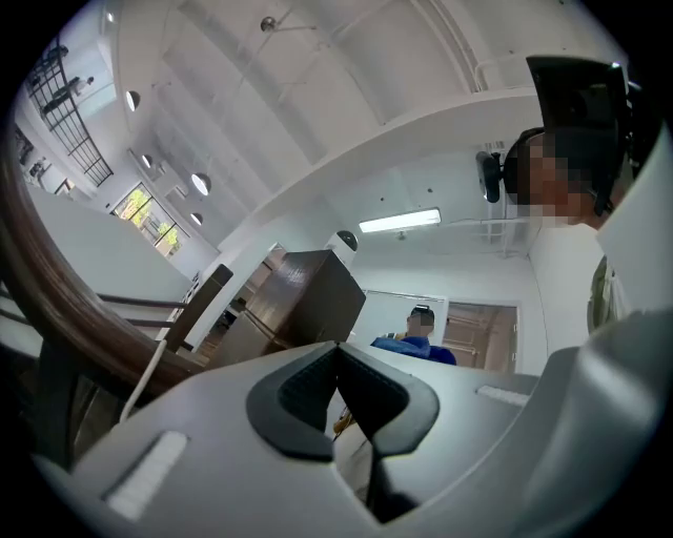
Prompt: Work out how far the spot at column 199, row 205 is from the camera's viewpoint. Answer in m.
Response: 4.245 m

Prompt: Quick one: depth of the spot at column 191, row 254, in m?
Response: 4.587 m

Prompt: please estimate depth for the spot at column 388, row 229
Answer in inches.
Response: 87.4 in

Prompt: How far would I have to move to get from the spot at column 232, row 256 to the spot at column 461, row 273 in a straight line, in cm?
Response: 376.8 cm

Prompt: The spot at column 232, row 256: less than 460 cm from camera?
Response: Yes

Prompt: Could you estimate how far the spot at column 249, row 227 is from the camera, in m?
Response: 2.464 m

